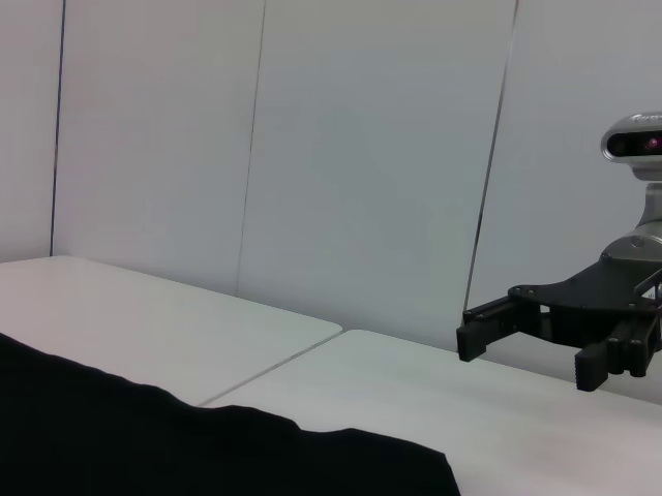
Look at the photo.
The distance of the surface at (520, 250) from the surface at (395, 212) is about 0.184 meters.
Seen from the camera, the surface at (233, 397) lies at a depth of 0.645 meters.
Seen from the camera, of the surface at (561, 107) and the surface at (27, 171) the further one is the surface at (27, 171).
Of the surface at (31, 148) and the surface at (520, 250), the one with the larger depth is the surface at (31, 148).
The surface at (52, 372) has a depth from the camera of 0.634 meters.
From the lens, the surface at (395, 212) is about 0.929 meters away.
